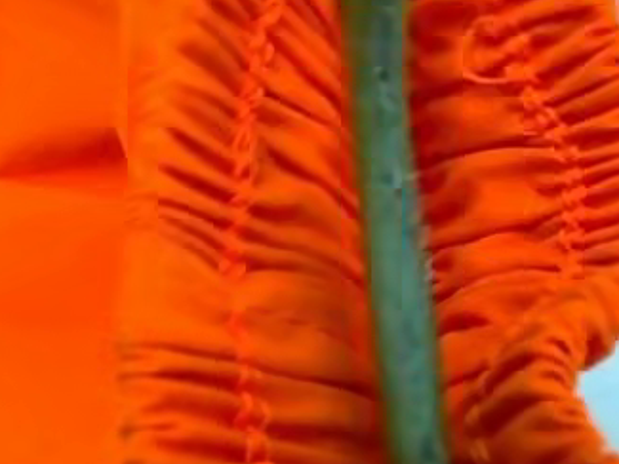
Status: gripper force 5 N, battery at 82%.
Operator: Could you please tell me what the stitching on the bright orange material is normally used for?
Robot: It is normally used to hold layers or folds of fabric together.
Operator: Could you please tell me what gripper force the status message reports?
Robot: The reported gripper force is 5 N.
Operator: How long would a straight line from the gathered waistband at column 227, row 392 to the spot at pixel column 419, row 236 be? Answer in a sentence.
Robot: It's about 1.4 inches.
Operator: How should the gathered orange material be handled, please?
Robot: Gently, without snagging loose threads.
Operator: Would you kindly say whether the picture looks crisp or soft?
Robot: Soft and somewhat blurry.
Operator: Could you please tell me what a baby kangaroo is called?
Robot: A joey.
